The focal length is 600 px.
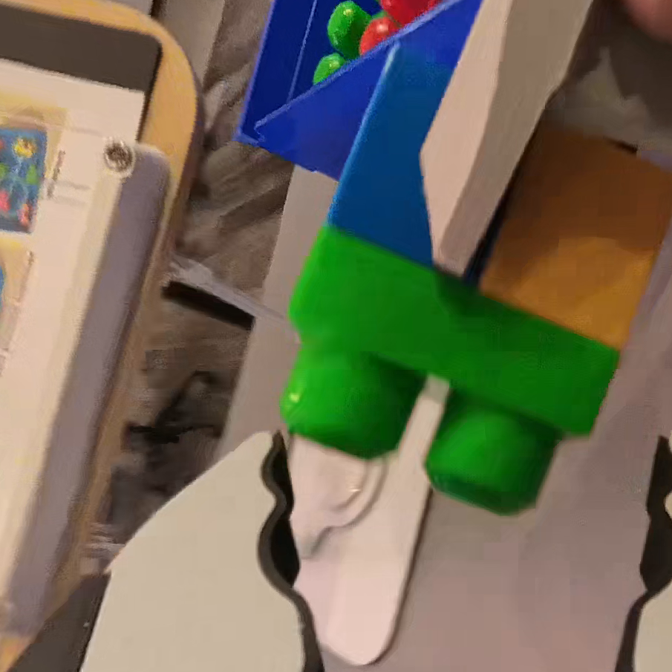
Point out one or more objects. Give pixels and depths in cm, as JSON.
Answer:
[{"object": "block bridge", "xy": [454, 308], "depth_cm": 11.3}]

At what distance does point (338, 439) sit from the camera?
0.372 ft

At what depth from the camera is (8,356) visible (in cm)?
30.0

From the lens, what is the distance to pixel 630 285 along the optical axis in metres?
0.11

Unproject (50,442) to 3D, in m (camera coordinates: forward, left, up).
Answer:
(0.266, 0.109, -0.048)

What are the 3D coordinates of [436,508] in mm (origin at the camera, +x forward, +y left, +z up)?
(314, -56, -96)

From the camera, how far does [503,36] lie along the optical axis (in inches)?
4.12

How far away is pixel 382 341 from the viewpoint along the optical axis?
11.3cm

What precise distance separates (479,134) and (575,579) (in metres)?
0.19

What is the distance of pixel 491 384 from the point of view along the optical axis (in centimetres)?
11.0

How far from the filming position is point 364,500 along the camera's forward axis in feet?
1.18

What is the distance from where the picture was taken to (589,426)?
0.11m
